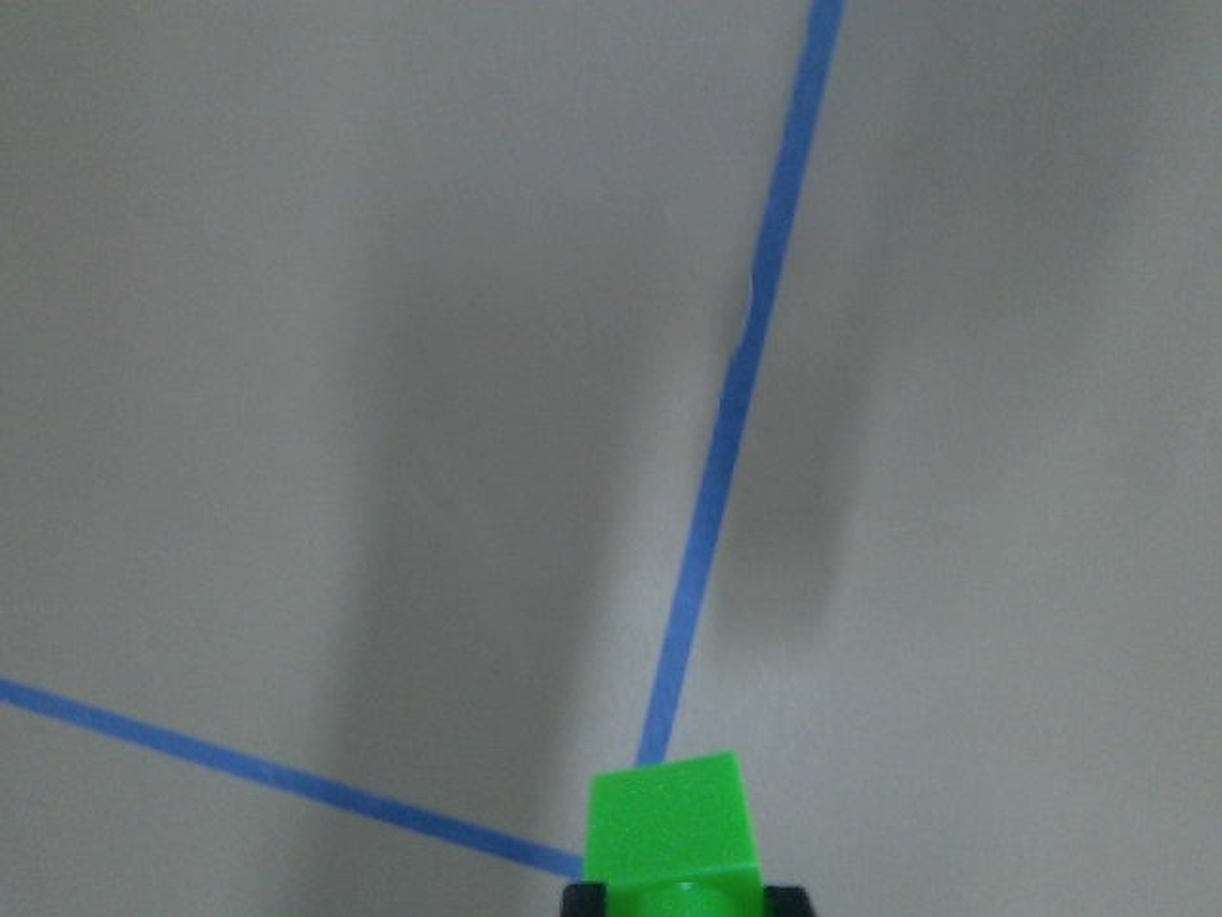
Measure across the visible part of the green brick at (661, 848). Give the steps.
True size ≈ 3.0 cm
Opposite edges: (585, 862), (753, 833)
Apparent size = √((753 − 585)² + (862 − 833)²) = 170 px
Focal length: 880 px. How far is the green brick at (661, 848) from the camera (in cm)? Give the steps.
Depth = focal length × true size / apparent size = 880 × 3.0 / 170 = 15.5 cm
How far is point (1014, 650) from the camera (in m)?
0.286
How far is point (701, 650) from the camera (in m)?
0.301
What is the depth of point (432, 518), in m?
0.309
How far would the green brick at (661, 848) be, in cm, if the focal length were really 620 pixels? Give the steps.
Depth = focal length × true size / apparent size = 620 × 3.0 / 170 = 10.9 cm
